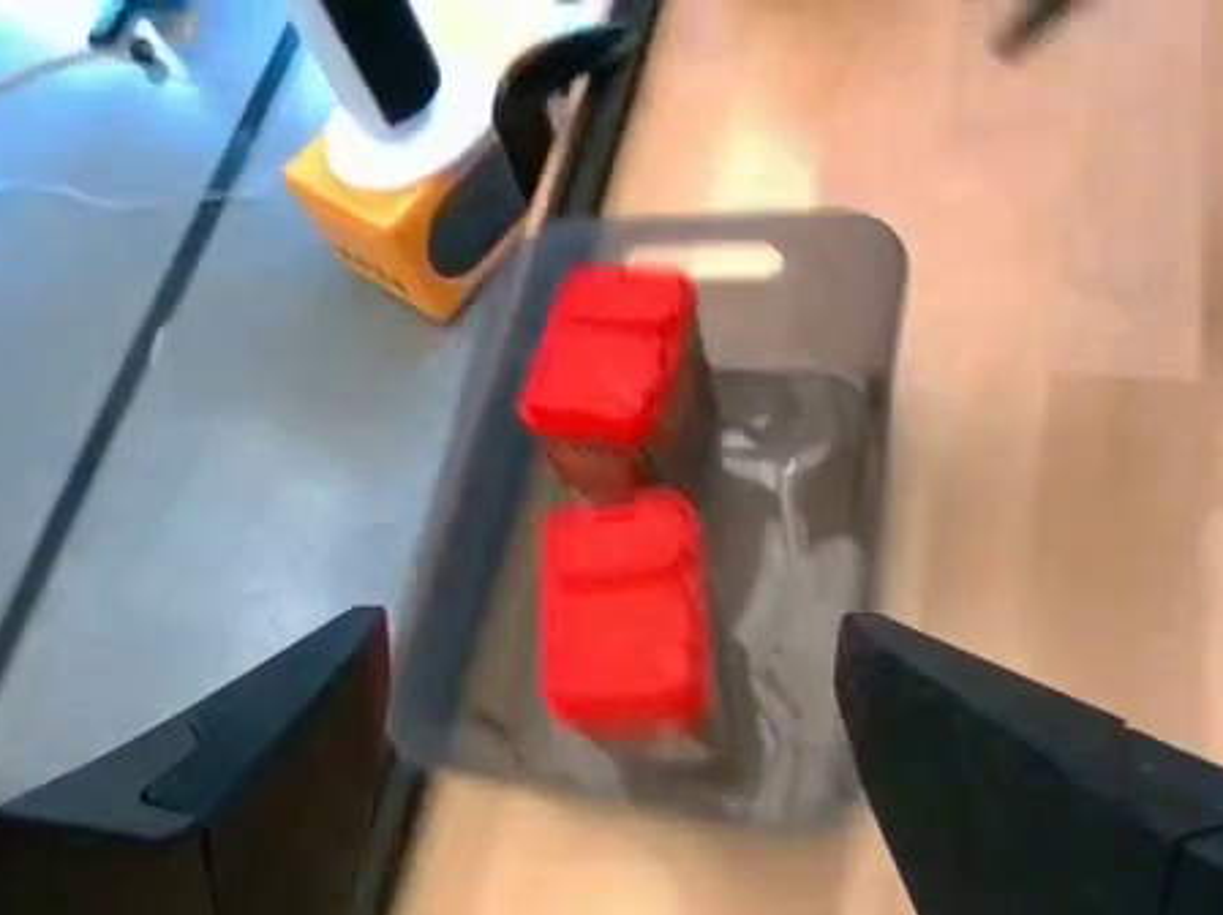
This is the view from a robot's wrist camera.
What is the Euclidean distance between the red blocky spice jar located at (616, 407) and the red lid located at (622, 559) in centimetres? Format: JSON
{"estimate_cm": 5.0}

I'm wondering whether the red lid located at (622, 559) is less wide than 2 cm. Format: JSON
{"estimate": false}

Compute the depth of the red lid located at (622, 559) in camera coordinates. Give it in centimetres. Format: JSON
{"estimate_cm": 25.1}

